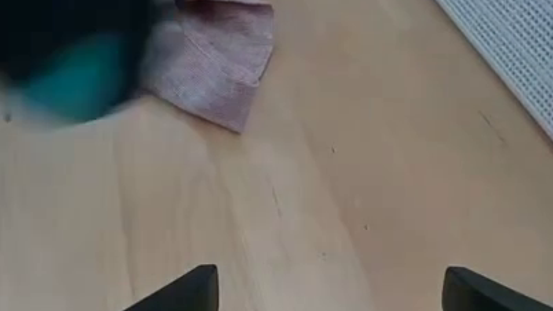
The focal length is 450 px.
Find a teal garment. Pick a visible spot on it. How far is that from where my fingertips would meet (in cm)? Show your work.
Where the fingertips would meet: at (338, 290), depth ≈ 10.9 cm
Teal garment: at (72, 90), depth ≈ 22.5 cm
Forward = object depth - fingertip depth = 22.5 - 10.9 = 11.6 cm
Right of the fingertips ≈ -12.4 cm
Down from the fingertips ≈ -8.2 cm
Total distance = √(forward² + right² + down²) = √(11.6² + (-12.4)² + (-8.2)²) = 18.9 cm
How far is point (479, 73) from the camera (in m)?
0.290
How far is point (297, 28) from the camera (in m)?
0.288
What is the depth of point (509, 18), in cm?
26.6
